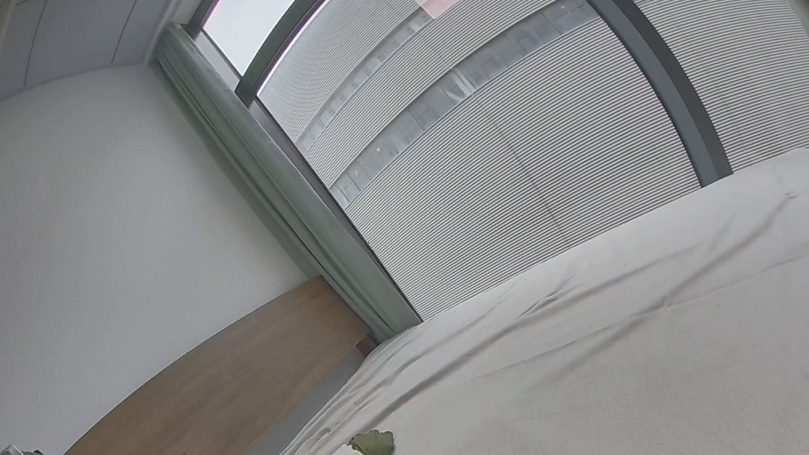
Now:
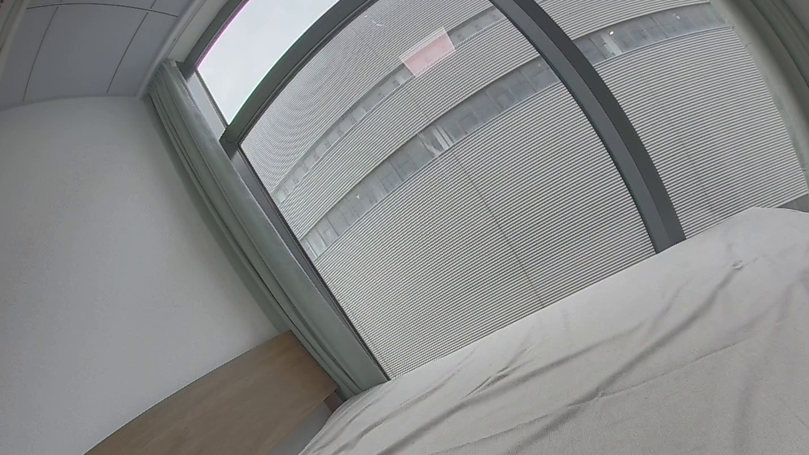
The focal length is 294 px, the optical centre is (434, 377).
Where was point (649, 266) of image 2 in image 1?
[698, 197]
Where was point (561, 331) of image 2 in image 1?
[611, 256]
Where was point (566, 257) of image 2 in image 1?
[609, 189]
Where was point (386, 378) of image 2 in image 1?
[420, 320]
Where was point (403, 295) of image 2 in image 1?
[436, 232]
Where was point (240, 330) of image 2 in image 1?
[270, 276]
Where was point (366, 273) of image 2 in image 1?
[396, 211]
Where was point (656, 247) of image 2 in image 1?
[703, 182]
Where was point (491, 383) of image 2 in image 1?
[540, 307]
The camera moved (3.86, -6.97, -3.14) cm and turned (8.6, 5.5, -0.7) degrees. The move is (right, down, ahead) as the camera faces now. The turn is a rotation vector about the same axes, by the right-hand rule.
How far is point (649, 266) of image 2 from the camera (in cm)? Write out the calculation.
Same point in image 1: (698, 197)
Lens distortion: too large to triangulate
Depth ≈ 73.5 cm
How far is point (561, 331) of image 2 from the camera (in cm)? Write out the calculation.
Same point in image 1: (611, 256)
Lens distortion: too large to triangulate
Depth ≈ 71.3 cm
